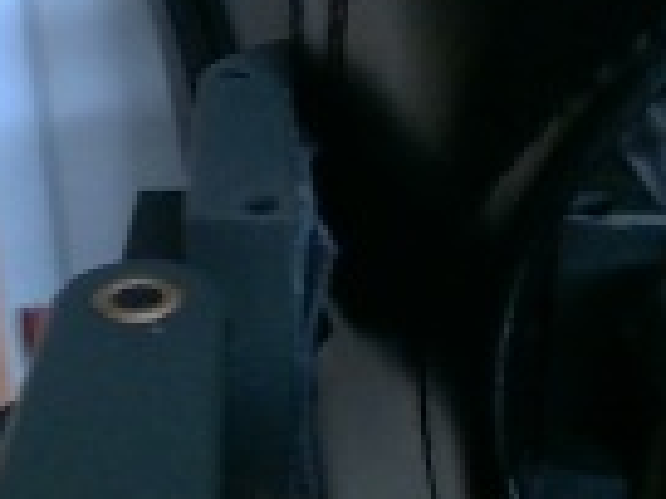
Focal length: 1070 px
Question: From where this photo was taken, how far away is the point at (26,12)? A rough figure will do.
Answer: 14 centimeters

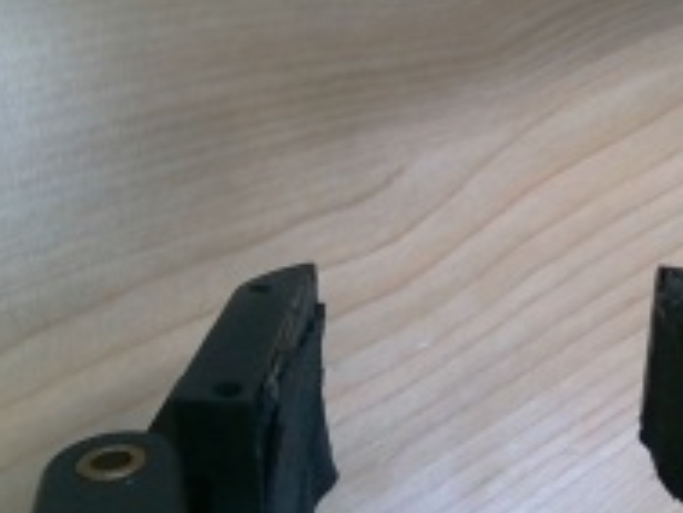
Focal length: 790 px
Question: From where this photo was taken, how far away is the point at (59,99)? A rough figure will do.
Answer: 13 centimeters

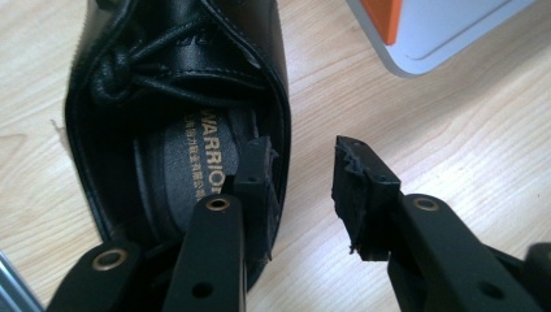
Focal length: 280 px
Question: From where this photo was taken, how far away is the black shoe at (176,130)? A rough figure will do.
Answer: 18 centimeters

